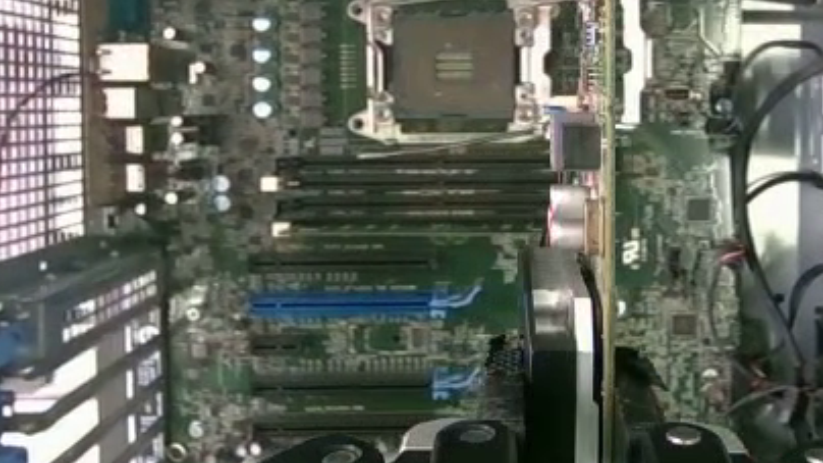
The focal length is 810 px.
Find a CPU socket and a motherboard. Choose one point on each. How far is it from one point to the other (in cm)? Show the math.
CPU socket: pixel (455, 56), depth ≈ 39.4 cm
Motherboard: pixel (345, 178), depth ≈ 39.3 cm
Offset in the image plane ≈ 8.0 cm
Depth offset = 39.4 - 39.3 = 0.1 cm
Straight-line distance = sqrt(offset in the image plane^2 + depth offset^2) = sqrt(8.0^2 + 0.1^2) = 8.0 cm
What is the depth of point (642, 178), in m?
0.401
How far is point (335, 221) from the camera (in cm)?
39.4
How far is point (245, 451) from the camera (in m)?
0.394
